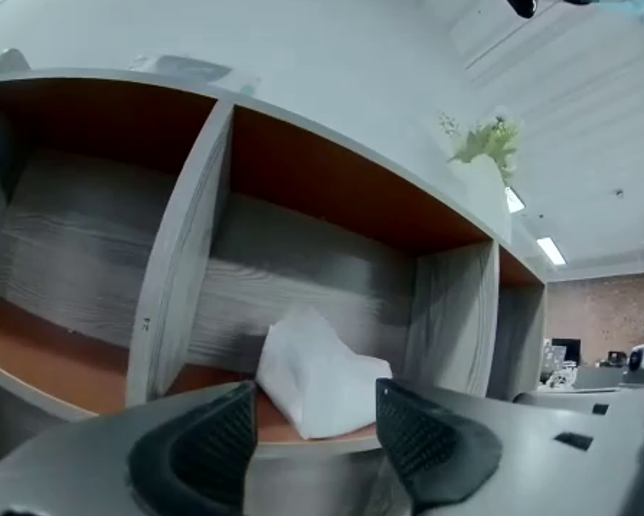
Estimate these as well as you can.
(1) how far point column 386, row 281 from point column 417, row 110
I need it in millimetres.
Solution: 414mm
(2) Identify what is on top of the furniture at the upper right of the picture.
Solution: A plant in a white vase
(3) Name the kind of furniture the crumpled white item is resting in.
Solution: A shelving unit with open compartments
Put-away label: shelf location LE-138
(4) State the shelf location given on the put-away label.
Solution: LE-138
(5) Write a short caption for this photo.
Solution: A gripper reaches toward a crumpled white item in a grey wooden shelving unit.
